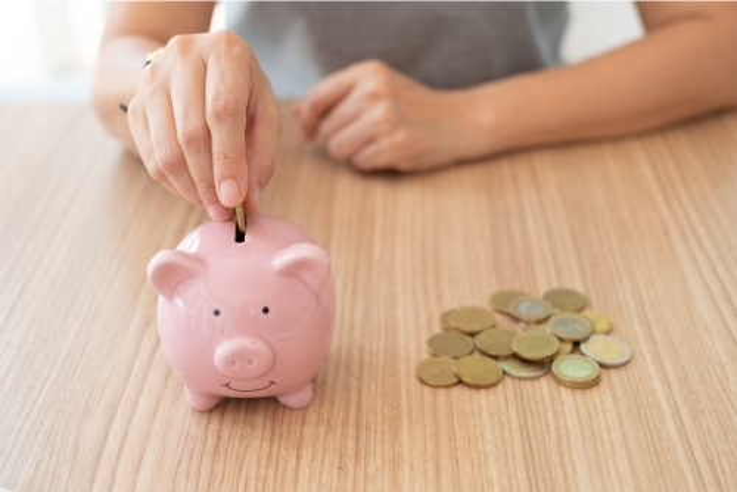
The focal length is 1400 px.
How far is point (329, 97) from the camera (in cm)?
85.5
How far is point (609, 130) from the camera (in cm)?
87.6
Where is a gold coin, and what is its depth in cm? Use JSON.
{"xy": [478, 371], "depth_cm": 68.2}
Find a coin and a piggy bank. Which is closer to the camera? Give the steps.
Coin: at (606, 349), depth ≈ 69.5 cm
Piggy bank: at (245, 311), depth ≈ 63.0 cm
Depths: 63.0 < 69.5
Closer: piggy bank
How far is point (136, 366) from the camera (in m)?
0.69
